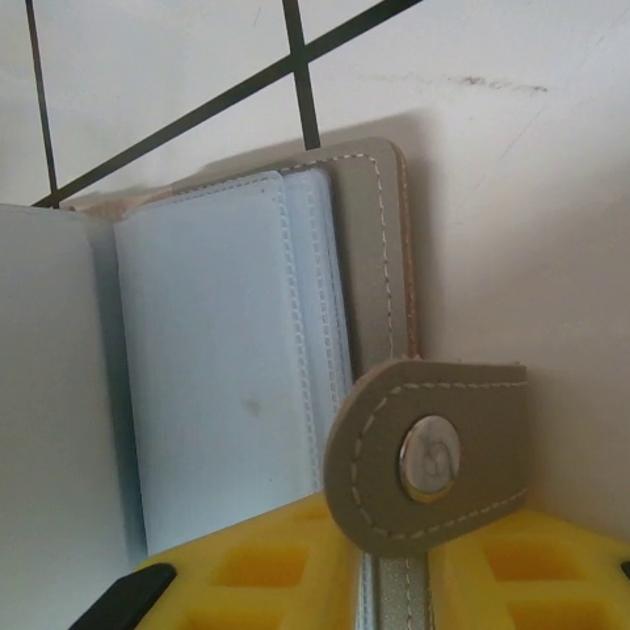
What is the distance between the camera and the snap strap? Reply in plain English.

Close to 0.06 m.

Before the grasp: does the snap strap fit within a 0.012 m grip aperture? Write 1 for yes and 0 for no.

0

